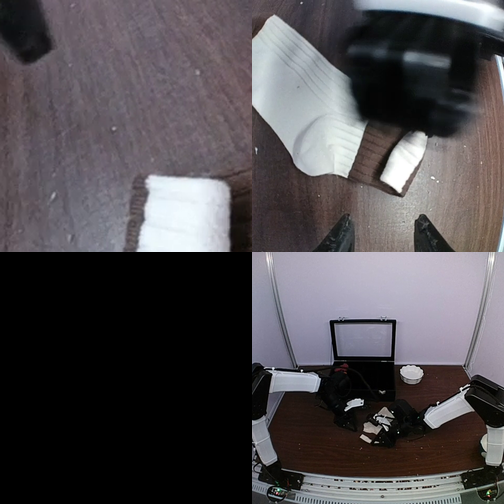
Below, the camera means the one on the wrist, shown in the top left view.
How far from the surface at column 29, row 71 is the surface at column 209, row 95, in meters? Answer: 0.087 m
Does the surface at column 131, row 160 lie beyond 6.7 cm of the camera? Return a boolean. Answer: True
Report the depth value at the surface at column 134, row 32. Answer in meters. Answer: 0.153 m
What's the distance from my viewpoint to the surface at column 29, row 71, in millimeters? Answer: 178 mm
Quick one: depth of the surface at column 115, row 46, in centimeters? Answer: 15.5 cm
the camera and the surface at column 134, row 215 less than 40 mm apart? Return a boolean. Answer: False
